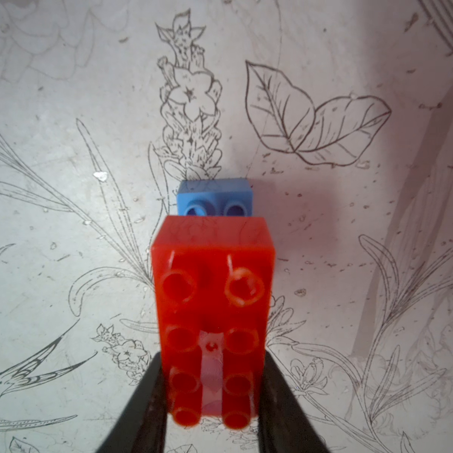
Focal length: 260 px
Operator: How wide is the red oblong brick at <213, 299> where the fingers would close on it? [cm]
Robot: The width across the red oblong brick at <213, 299> works out to 3.0 centimetres.
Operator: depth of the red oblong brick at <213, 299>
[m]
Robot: The red oblong brick at <213, 299> sits 0.067 metres from the camera.
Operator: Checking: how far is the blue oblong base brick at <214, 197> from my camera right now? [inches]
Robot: The estimated depth of the blue oblong base brick at <214, 197> from the camera is 4.2 inches.
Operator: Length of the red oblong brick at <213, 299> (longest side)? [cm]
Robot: A ruler laid along the red oblong brick at <213, 299> would read about 6.0 centimetres.
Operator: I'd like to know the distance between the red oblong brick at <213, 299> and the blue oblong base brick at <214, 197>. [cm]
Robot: Taking depth into account, the red oblong brick at <213, 299> and the blue oblong base brick at <214, 197> are 4.8 centimetres apart.
